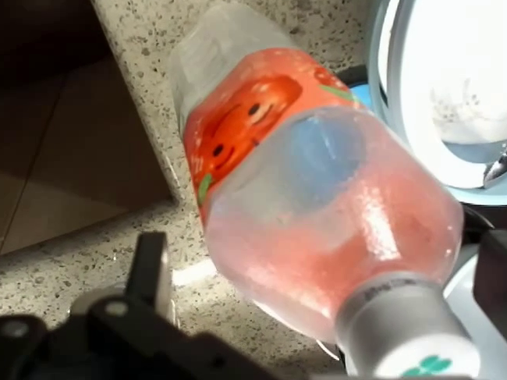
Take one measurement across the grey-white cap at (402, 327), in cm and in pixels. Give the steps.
Real size: about 3.3 cm
Opposite edges: (336, 328), (463, 327)
Size in pixels = sqrt((463 - 336)^2 + (328 - 327)^2) = 127 px
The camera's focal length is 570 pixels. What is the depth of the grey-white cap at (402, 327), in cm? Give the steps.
Depth = focal length * real size / size in pixels = 570 * 3.3 / 127 = 14.8 cm
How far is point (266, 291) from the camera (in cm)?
18.8
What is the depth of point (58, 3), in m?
1.16
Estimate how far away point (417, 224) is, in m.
0.17
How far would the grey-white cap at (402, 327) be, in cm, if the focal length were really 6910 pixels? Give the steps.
Depth = focal length * real size / size in pixels = 6910 * 3.3 / 127 = 179.6 cm
